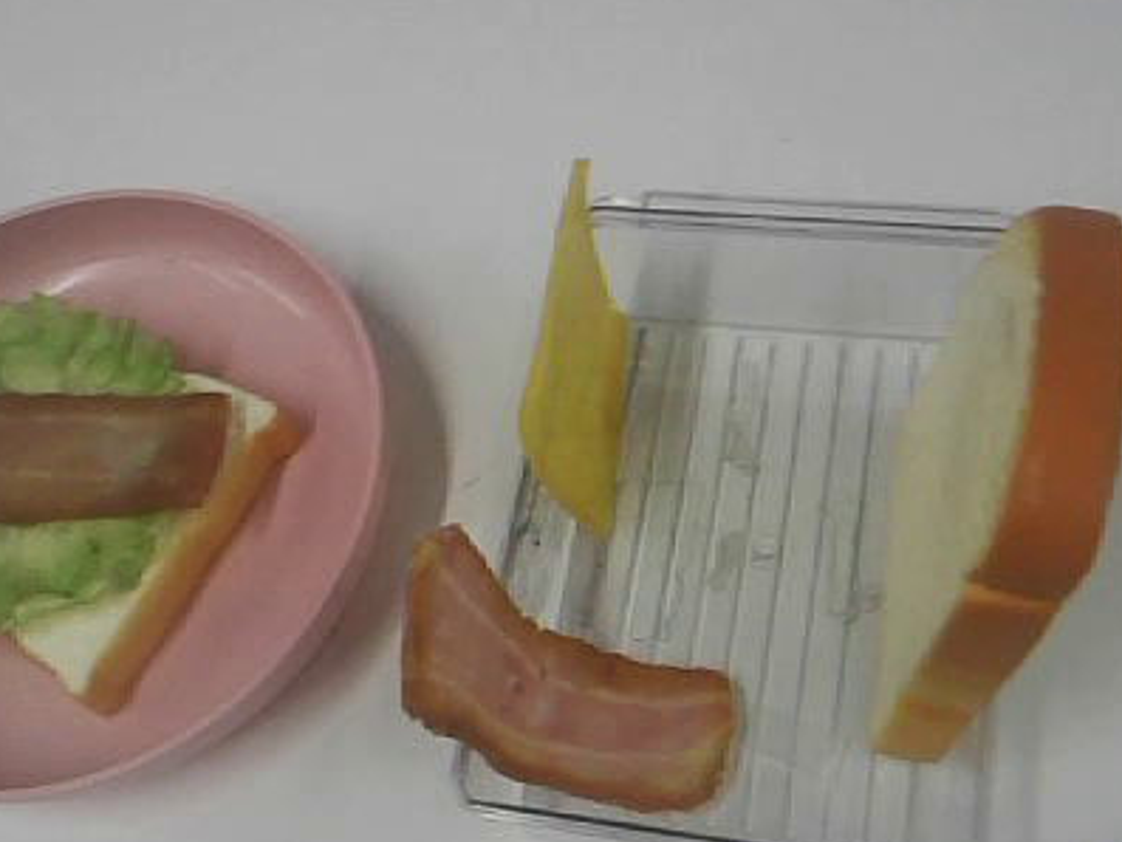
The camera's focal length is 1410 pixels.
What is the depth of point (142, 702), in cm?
42.9
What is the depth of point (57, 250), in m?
0.485
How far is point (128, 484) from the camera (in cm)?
42.9
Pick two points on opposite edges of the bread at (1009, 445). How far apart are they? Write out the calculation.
Physical size ≈ 12.6 cm
Edge pixels: (962, 733), (1049, 206)
Size in pixels = sqrt((1049 - 962)^2 + (733 - 206)^2) = 534 px
